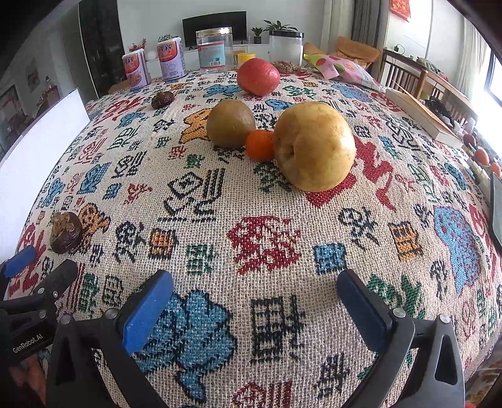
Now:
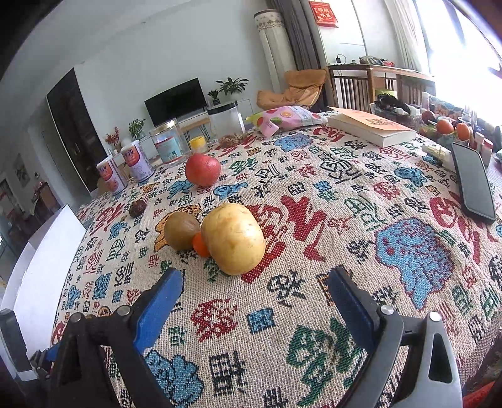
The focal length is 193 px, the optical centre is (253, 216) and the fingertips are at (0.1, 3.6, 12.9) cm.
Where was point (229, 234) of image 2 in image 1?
[333, 134]
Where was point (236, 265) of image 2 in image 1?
[324, 175]
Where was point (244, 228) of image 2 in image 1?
[346, 134]
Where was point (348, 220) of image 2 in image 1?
[412, 183]
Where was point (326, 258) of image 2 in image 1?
[396, 209]
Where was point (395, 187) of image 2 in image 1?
[446, 177]
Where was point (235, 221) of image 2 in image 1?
[339, 122]
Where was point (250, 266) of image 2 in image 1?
[330, 185]
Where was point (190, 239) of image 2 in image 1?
[244, 135]
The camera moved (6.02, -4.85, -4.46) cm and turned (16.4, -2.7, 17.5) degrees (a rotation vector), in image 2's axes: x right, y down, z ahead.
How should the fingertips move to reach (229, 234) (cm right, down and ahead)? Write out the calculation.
Match in image 1: (333, 134)
Lens distortion: large, but it has little effect on this depth
With the camera's turn undone = (333, 134) rotated by (-16.4, 2.7, -17.5) degrees = (318, 172)
Disparity in x = 318 - 229 = 89 px
Pixels from centre = 318 - 253 = 65 px
Depth = (focal length · move right - pixels from centre · move ahead) / disparity = (193 · 6.02 - 65 · (-4.46)) / 89 = (1161.86 - (-289.9)) / 89 = 1451.76 / 89 = 16.3 cm
Right of the camera = (x - centre x) · depth / focal length = (229 - 253) · 16.3 / 193 = -2.0 cm
Down from the camera = (y - centre y) · depth / focal length = (234 - 216) · 16.3 / 193 = 1.5 cm
Offset = (right, down, depth) - fingertips = (-2.0, 1.5, 16.3) - (0.1, 3.6, 12.9) = (-2.1, -2.1, 3.4) cm
Would closing now pinch that exact spot? no
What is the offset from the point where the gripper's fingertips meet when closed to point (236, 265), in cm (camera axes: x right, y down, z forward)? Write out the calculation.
Match in image 1: (324, 175)
Lens distortion: small
With the camera's turn undone = (324, 175) rotated by (-16.4, 2.7, -17.5) degrees = (325, 209)
Disparity in x = 325 - 236 = 89 px
Pixels from centre = 325 - 253 = 72 px
Depth = (focal length · move right - pixels from centre · move ahead) / disparity = (193 · 6.02 - 72 · (-4.46)) / 89 = (1161.86 - (-321.12)) / 89 = 1482.98 / 89 = 16.7 cm
Right of the camera ≈ -1.5 cm
Down from the camera ≈ 4.4 cm
Offset = (right, down, depth) - fingertips = (-1.5, 4.4, 16.7) - (0.1, 3.6, 12.9) = (-1.6, 0.8, 3.8) cm
Would closing now pinch that exact spot? no
